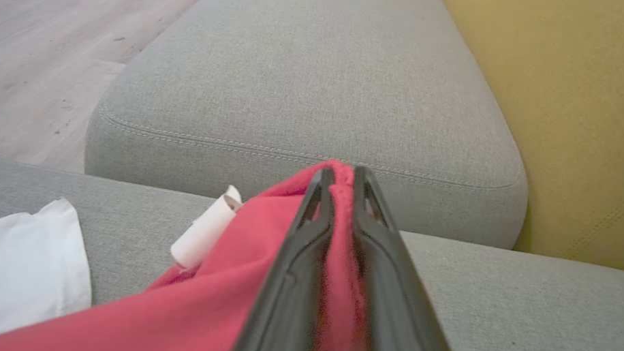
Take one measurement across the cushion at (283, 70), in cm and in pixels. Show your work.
Physical size ≈ 51.0 cm
Edges: (147, 47), (498, 107)
Size in the image = √((498 − 147)² + (107 − 47)²) = 356 px
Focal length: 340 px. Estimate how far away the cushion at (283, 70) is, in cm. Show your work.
Distance from the camera = focal length × physical size ÷ size in the image = 340 × 51.0 ÷ 356 = 48.7 cm
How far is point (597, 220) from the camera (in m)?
0.372
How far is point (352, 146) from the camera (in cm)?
38.4
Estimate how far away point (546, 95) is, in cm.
46.3
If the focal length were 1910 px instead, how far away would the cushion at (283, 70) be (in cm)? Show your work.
Distance from the camera = focal length × physical size ÷ size in the image = 1910 × 51.0 ÷ 356 = 273.6 cm
